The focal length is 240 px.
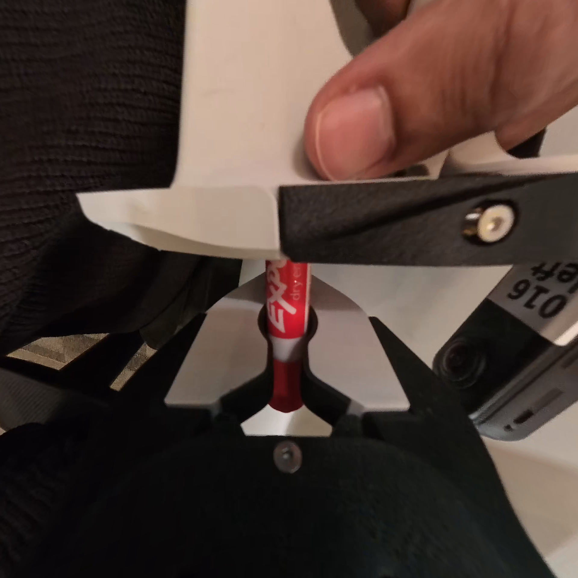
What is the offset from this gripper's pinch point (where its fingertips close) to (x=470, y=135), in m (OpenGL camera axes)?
(0.034, 0.021, 0.101)

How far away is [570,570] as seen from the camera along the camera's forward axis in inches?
10.03

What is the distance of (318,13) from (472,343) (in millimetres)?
128

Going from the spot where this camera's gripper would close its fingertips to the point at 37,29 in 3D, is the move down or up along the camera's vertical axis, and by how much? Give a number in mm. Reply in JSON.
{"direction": "up", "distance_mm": 110}

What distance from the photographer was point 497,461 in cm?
22.0

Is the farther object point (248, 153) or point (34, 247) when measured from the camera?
point (34, 247)

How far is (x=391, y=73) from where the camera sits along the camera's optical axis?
4.0 centimetres

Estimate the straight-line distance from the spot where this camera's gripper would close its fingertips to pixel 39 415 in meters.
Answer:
0.277

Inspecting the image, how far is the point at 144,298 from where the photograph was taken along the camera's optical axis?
0.237 metres

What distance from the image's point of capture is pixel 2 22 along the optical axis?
0.340 ft

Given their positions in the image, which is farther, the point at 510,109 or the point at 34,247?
the point at 34,247

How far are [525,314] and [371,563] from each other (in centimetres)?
10.1

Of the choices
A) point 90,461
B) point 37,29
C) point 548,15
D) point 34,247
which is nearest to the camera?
point 548,15

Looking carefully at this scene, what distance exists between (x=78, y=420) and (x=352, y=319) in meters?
0.271

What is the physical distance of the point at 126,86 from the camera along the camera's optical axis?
0.426ft

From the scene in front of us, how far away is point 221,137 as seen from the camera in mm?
49

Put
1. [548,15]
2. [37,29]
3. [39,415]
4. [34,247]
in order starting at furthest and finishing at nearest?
[39,415] > [34,247] > [37,29] > [548,15]

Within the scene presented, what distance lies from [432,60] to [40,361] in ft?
7.169

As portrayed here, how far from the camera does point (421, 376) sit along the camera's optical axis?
7.3 cm

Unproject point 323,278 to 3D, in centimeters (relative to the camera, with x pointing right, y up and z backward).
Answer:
(2.7, 0.8, -18.7)

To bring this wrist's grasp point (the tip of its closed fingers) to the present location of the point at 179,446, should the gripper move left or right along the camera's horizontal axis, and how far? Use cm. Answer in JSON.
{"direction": "left", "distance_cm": 2.3}

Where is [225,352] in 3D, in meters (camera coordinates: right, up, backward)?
(-0.021, -0.021, -0.079)

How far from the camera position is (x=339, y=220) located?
4.6 centimetres

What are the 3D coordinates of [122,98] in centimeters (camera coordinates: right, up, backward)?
(-9.0, 10.3, -13.1)

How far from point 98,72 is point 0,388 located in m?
0.288

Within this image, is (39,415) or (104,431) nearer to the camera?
(104,431)

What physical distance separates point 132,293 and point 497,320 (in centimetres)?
26.5
